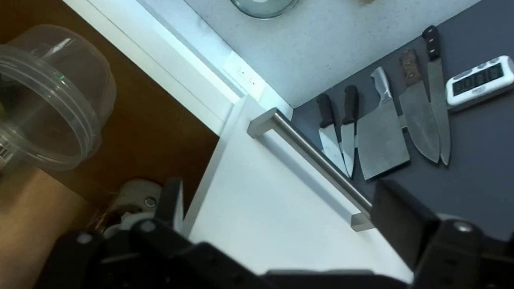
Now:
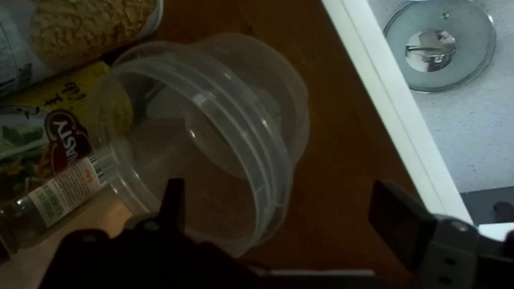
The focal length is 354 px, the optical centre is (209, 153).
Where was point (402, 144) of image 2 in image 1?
[152, 68]
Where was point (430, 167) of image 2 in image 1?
[183, 77]
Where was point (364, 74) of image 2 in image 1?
[111, 35]
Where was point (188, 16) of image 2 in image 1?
[6, 28]
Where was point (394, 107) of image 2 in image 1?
[143, 48]
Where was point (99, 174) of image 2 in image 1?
[1, 152]
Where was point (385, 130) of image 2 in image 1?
[135, 64]
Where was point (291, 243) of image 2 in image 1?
[142, 153]
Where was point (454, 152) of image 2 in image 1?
[311, 58]
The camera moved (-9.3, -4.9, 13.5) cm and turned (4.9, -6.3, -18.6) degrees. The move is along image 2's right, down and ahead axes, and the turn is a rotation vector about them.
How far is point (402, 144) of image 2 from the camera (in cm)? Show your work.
In image 1: (152, 68)
Lens distortion: small
Corrected for the turn = (152, 68) rotated by (-4.9, 6.3, 18.6) degrees = (216, 92)
Parallax in x = 216 - 402 = -186 px
Pixels from centre = 216 - 209 = 7 px
Depth = (focal length * move right - pixels from centre * move ahead) / parallax = (354 * (-9.3) - 7 * 13.5) / (-186) = (-3292.2 - 94.5) / (-186) = -3386.7 / (-186) = 18.2 cm
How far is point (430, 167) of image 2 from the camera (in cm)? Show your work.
In image 1: (183, 77)
Lens distortion: small
Corrected for the turn = (183, 77) rotated by (-4.9, 6.3, 18.6) degrees = (242, 110)
Parallax in x = 242 - 430 = -188 px
Pixels from centre = 242 - 209 = 33 px
Depth = (focal length * move right - pixels from centre * move ahead) / parallax = (354 * (-9.3) - 33 * 13.5) / (-188) = (-3292.2 - 445.5) / (-188) = -3737.7 / (-188) = 19.9 cm
